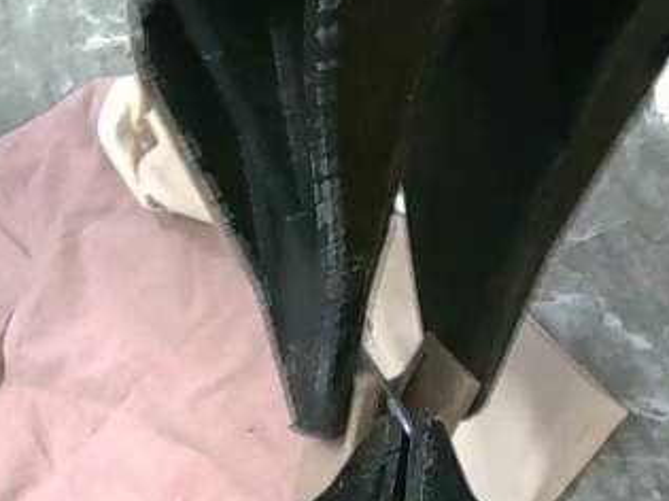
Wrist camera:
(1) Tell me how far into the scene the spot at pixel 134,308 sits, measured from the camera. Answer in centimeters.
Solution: Depth: 36.5 centimeters.
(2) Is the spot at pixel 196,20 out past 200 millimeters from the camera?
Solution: No.
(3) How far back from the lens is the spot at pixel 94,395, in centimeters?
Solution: Roughly 36.1 centimeters.
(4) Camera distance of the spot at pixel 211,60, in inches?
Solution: Approximately 5.3 inches.
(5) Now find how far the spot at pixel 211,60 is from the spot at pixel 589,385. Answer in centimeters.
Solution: About 17.6 centimeters.
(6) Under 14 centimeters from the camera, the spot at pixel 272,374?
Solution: No.
